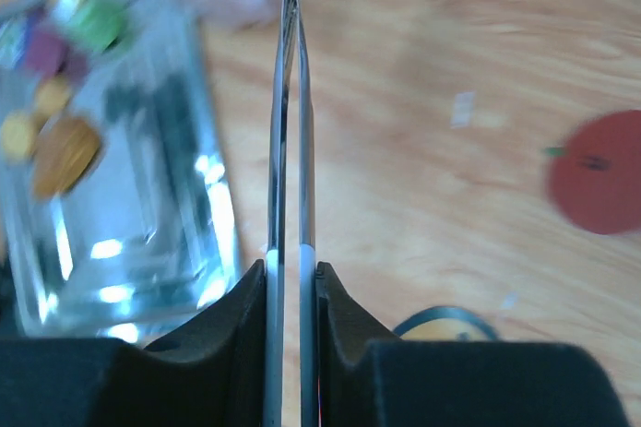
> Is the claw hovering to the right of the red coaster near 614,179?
no
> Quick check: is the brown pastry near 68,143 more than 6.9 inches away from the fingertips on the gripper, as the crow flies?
yes
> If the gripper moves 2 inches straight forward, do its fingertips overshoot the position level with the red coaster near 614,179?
no
